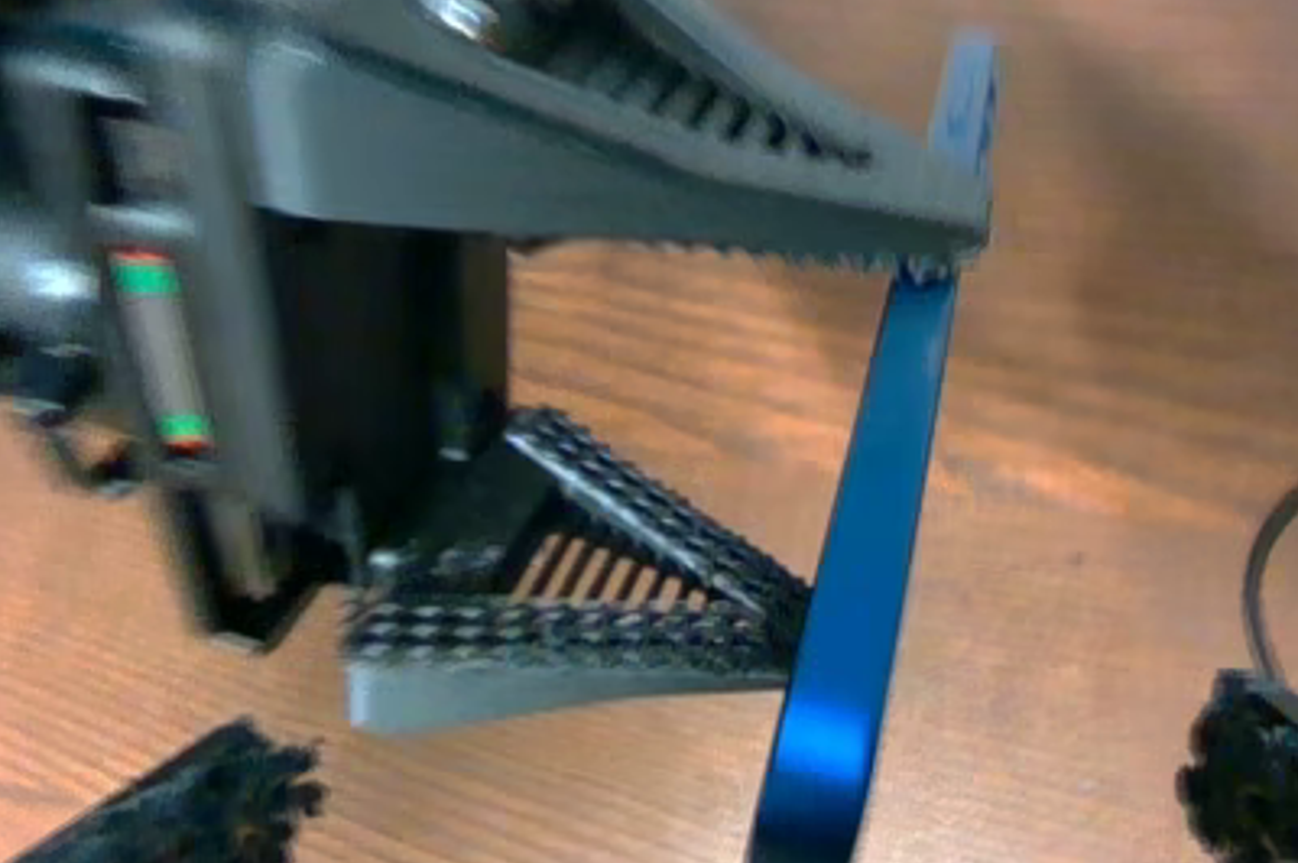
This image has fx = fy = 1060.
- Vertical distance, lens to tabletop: 360 millimeters
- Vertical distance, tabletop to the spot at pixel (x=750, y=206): 262 millimeters
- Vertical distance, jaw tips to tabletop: 263 millimeters
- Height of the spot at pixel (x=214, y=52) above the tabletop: 294 millimeters
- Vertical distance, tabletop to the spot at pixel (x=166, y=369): 266 millimeters
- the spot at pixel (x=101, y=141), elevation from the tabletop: 286 millimeters
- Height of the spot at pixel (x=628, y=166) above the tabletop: 271 millimeters
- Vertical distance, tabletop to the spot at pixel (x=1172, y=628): 0 millimeters
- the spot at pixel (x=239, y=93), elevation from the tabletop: 291 millimeters
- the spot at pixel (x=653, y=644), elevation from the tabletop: 198 millimeters
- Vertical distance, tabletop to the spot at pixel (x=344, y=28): 290 millimeters
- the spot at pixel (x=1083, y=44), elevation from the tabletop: 0 millimeters
